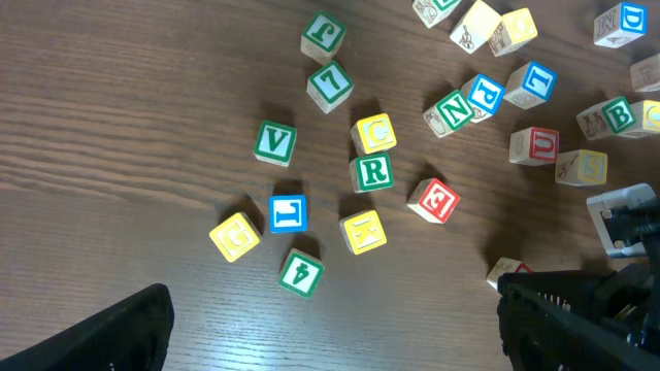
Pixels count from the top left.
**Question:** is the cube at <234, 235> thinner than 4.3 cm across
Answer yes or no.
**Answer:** yes

